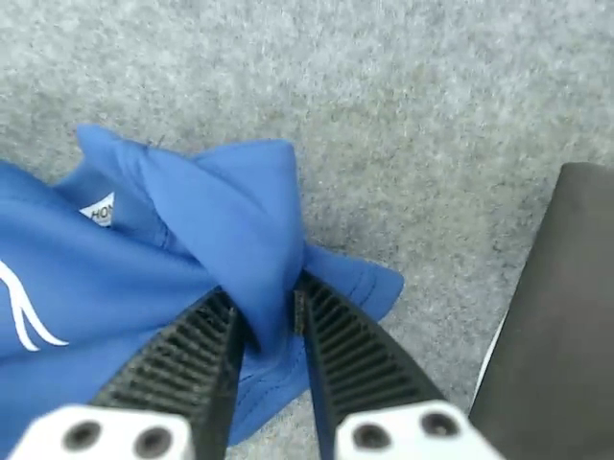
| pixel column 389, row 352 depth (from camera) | 9.6 cm |
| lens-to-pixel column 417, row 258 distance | 16.5 cm |
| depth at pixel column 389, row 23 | 15.2 cm |
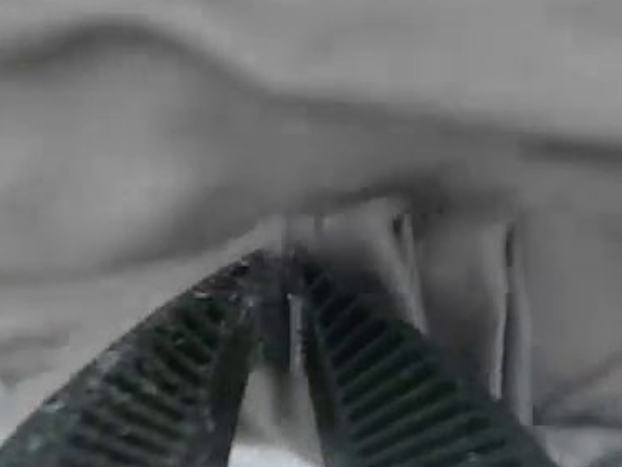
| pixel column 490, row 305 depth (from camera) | 14.4 cm |
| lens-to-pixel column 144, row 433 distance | 9.2 cm |
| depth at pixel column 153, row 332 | 10.9 cm |
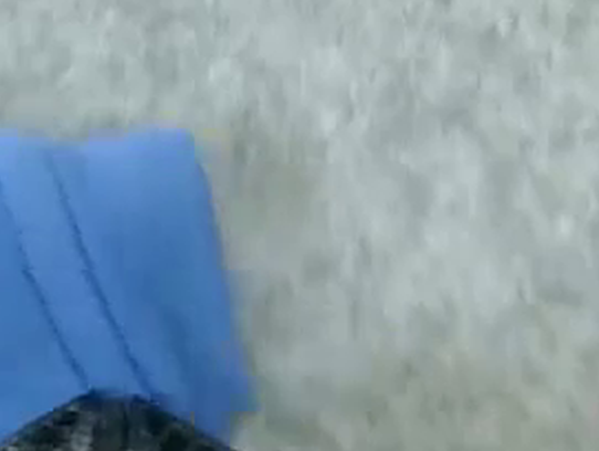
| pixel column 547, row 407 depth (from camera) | 14.2 cm |
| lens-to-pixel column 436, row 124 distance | 14.0 cm |
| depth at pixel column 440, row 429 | 14.0 cm |
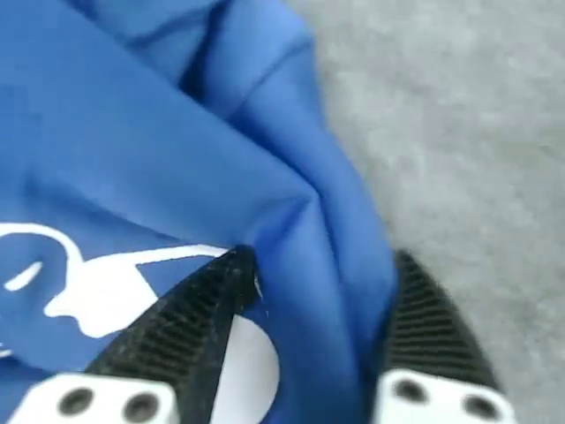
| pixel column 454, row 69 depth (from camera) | 11.4 cm |
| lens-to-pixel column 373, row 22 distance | 11.1 cm |
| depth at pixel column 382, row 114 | 11.6 cm |
